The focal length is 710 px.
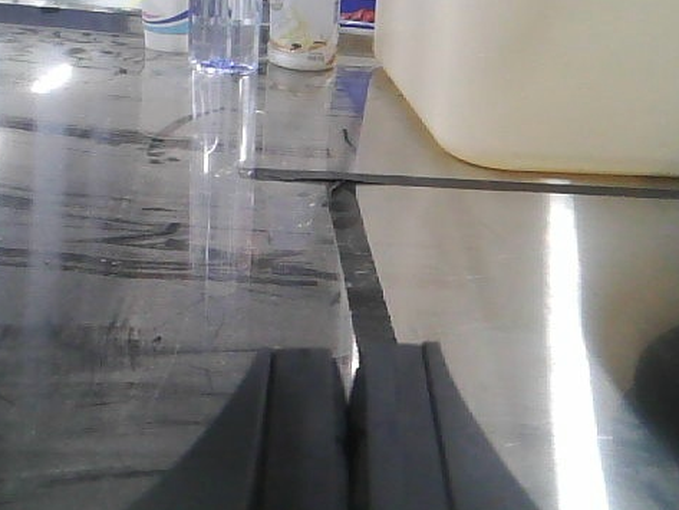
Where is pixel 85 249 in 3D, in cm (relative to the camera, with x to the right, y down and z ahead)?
(-10.9, -0.3, 30.6)

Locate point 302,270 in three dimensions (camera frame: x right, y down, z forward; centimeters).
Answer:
(-1.6, 0.7, 30.8)

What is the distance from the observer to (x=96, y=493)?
18.8cm

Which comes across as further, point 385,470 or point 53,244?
point 53,244

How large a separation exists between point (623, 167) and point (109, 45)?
449 mm

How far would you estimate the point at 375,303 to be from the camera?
28.8 cm

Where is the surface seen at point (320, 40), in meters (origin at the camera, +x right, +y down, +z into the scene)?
(-0.017, -0.192, 0.630)

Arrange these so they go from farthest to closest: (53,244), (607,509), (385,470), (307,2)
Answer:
(307,2) → (53,244) → (607,509) → (385,470)

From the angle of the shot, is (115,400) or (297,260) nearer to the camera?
(115,400)

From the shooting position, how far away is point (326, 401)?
9.7 centimetres

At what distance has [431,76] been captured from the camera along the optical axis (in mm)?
465

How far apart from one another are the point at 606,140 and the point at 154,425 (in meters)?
0.332

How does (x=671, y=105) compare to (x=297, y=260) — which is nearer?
(x=297, y=260)

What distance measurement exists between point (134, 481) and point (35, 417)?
0.135ft

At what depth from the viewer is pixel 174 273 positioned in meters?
0.295

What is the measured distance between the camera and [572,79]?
1.337 ft

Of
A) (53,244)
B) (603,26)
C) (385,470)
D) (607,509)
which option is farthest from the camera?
(603,26)

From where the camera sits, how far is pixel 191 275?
0.295 m

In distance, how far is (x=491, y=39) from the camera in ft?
1.302

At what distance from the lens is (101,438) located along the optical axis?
0.677 feet

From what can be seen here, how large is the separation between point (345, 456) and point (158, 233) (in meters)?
0.253

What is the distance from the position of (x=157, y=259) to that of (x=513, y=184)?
0.719 ft

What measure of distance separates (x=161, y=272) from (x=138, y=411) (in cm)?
8.7
